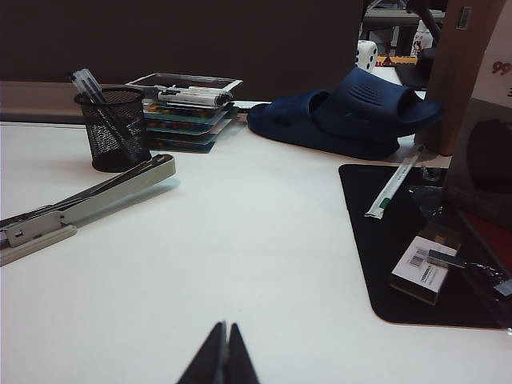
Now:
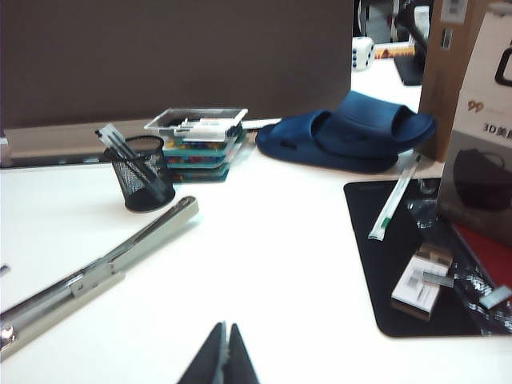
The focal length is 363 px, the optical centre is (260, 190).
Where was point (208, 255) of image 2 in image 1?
[179, 219]
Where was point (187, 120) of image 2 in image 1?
[174, 86]
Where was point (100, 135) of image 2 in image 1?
[73, 78]
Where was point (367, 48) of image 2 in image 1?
[370, 50]
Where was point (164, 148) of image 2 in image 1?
[145, 110]
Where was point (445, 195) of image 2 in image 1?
[454, 177]
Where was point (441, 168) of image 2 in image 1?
[446, 160]
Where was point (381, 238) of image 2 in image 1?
[379, 217]
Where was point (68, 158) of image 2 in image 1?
[38, 118]
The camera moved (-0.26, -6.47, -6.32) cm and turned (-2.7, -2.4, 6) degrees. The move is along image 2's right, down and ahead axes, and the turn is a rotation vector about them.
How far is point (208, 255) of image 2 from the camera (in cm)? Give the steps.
Same point in image 1: (179, 219)
Lens distortion: small
Corrected for the turn = (179, 219) rotated by (2.7, 2.4, -6) degrees = (198, 209)
Shift in y = 209 - 255 = -46 px
Pixels from centre = 209 - 190 = 19 px
Depth = (focal length * move down - pixels from centre * move ahead) / shift = (363 * (-6.47) - 19 * (-6.32)) / (-46) = (-2348.61 - (-120.08)) / (-46) = -2228.53 / (-46) = 48.4 cm
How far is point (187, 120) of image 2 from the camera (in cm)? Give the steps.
Same point in image 1: (174, 86)
Lens distortion: small
Corrected for the turn = (174, 86) rotated by (2.7, 2.4, -6) degrees = (177, 77)
Shift in y = 77 - 120 = -43 px
Pixels from centre = 77 - 190 = -113 px
Depth = (focal length * move down - pixels from centre * move ahead) / shift = (363 * (-6.47) - (-113) * (-6.32)) / (-43) = (-2348.61 - 714.16) / (-43) = -3062.77 / (-43) = 71.2 cm
